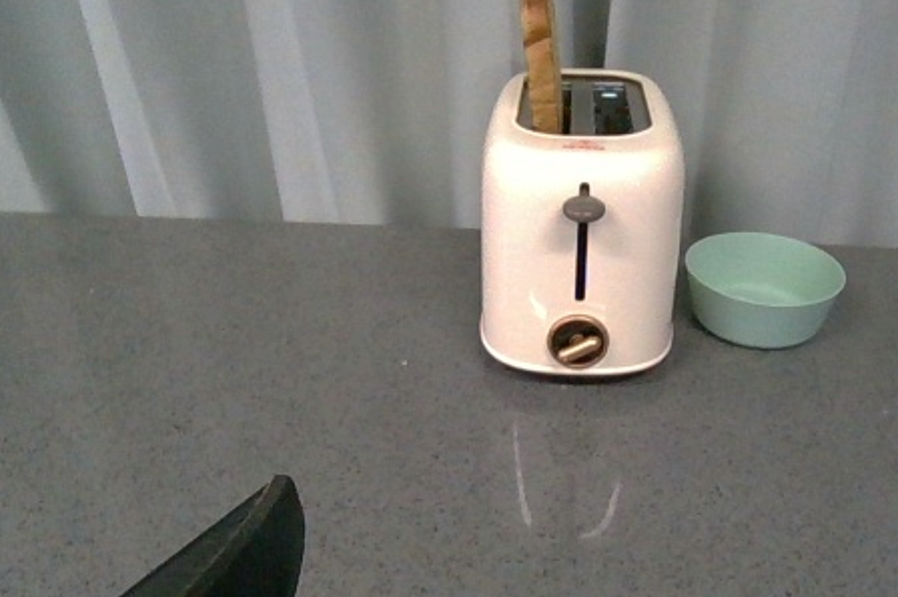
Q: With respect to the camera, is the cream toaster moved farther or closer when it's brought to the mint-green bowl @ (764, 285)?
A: farther
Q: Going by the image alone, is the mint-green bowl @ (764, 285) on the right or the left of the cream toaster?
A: right
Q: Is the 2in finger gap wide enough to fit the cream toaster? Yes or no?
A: no
